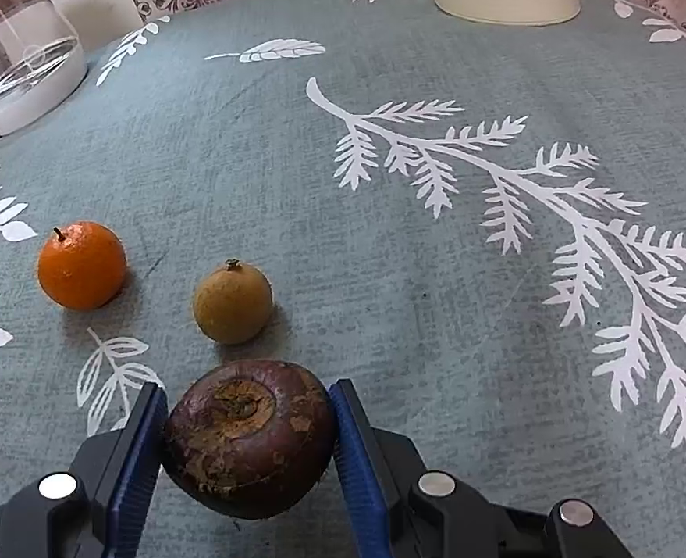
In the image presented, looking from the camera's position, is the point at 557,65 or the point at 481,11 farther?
the point at 481,11

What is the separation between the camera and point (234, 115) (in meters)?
0.27

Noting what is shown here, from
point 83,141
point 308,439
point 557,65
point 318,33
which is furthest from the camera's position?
point 318,33

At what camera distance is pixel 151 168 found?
0.26 meters

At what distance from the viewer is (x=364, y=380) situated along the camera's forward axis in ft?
0.48

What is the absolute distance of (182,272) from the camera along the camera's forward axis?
0.646 feet

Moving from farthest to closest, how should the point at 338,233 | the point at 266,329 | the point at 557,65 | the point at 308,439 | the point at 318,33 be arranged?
the point at 318,33 > the point at 557,65 > the point at 338,233 > the point at 266,329 > the point at 308,439

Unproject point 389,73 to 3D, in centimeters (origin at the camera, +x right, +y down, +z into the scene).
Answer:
(3.2, -12.2, 27.1)

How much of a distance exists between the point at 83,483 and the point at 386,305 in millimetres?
114

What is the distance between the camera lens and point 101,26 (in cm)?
55.9

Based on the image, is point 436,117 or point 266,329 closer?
point 266,329

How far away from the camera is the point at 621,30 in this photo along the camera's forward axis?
272mm

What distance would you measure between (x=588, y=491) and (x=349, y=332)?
9.3 centimetres

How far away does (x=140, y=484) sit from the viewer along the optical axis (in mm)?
83

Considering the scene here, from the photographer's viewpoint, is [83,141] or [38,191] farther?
[83,141]

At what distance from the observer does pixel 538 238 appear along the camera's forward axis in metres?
0.17

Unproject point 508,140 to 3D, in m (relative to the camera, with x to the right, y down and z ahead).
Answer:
(0.080, -0.063, 0.211)

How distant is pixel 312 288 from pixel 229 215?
0.212ft

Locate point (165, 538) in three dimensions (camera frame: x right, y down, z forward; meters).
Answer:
(-0.049, 0.078, 0.121)

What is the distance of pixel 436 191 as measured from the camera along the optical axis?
19.6 centimetres

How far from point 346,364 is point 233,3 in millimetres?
462
